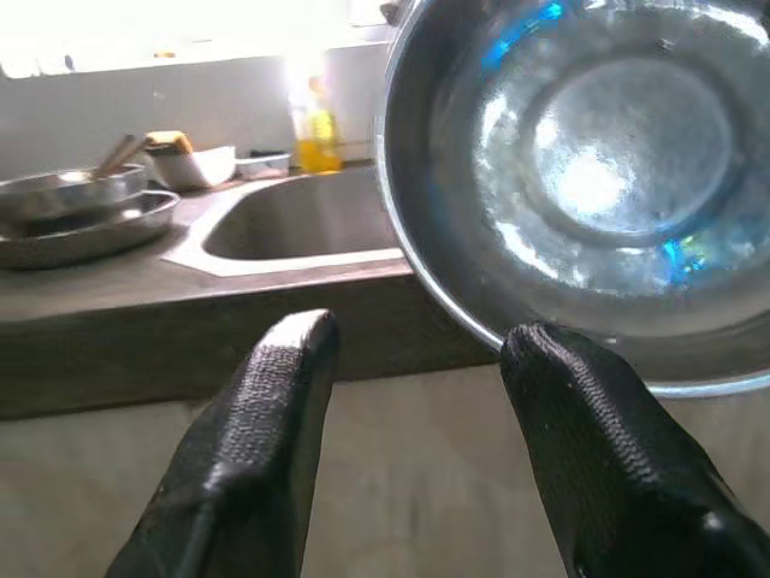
What's the end-to-end length of the bowl @ (201, 169) in inches? Number only.
4.7
I want to know how far the bowl @ (201, 169) is from the camera. Measure in inches. Number only.
29.3
Give me the width of the bowl @ (201, 169), please. Measure in inches. Number only.
2.1
